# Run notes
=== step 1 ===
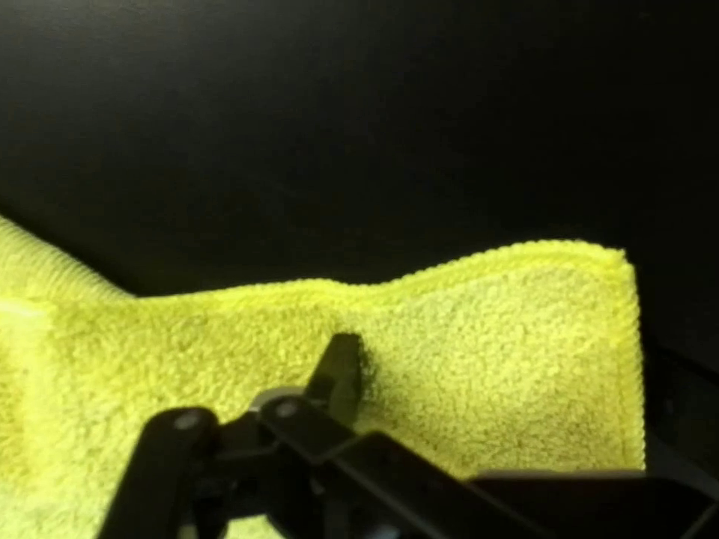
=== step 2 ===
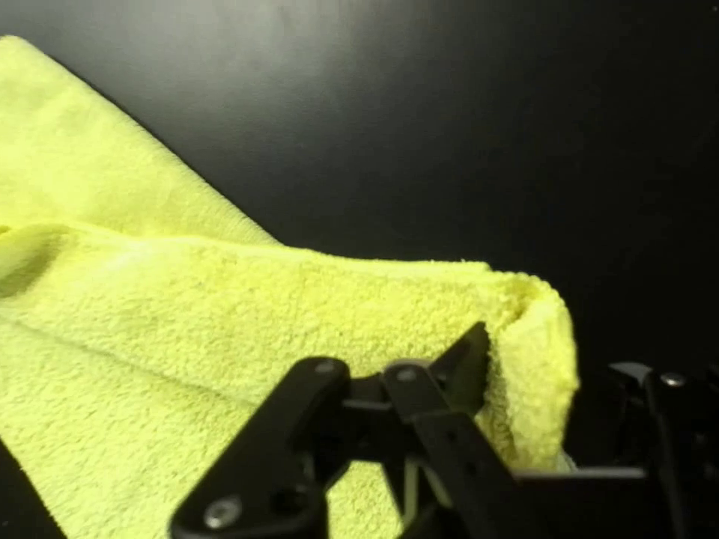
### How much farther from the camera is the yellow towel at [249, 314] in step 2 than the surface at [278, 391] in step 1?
4.7 cm

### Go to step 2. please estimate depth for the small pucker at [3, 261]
24.6 cm

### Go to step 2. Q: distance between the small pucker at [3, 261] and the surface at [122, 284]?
6.3 cm

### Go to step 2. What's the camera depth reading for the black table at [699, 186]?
20.3 cm

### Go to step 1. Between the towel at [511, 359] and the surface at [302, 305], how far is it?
5.9 cm

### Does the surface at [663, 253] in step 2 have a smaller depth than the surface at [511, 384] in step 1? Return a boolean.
false

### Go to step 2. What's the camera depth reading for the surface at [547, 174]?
21.8 cm

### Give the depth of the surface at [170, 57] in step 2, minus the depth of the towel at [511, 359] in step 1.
11.7 cm

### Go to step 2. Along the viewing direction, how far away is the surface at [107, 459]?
24.8 cm

